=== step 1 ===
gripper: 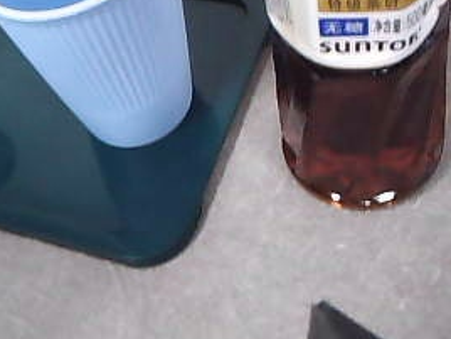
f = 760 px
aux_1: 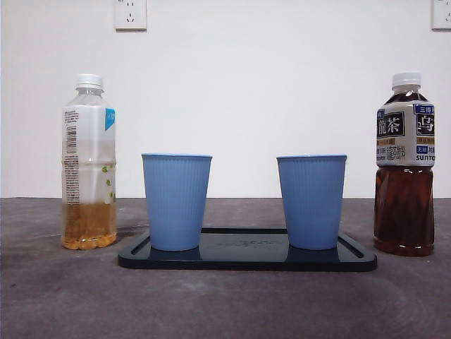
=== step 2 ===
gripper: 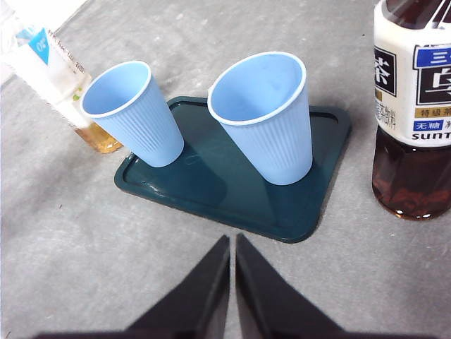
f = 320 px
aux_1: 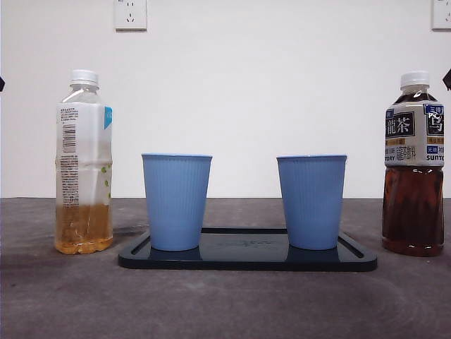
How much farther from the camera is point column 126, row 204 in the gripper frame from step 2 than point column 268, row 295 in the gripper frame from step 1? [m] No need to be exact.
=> 0.07
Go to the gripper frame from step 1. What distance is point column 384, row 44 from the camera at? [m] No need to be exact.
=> 0.23
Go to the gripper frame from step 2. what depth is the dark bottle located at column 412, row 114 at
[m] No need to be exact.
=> 0.17
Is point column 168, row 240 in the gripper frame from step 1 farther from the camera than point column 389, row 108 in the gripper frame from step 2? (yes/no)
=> yes
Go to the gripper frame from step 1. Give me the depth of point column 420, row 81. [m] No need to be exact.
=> 0.25
